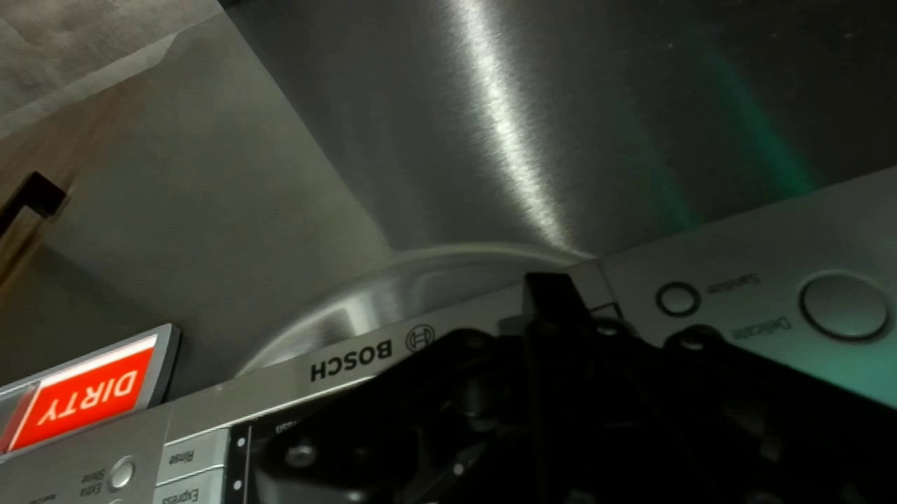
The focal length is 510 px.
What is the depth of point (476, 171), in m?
0.271
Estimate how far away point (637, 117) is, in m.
0.253
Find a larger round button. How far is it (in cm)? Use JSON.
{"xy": [844, 306], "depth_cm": 14.9}
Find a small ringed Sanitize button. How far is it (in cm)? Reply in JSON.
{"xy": [678, 299], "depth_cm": 16.5}
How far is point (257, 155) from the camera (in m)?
0.379
